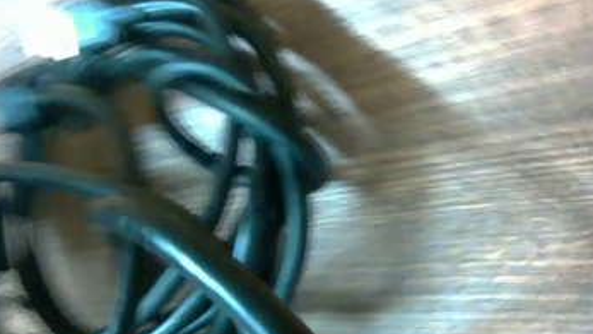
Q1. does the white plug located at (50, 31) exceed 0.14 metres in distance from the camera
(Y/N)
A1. Y

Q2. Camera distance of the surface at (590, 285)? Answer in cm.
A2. 13

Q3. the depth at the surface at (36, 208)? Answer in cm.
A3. 24

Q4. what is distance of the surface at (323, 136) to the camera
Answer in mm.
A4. 159

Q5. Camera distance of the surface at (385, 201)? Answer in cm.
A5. 15

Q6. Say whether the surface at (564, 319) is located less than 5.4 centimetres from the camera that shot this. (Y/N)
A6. N

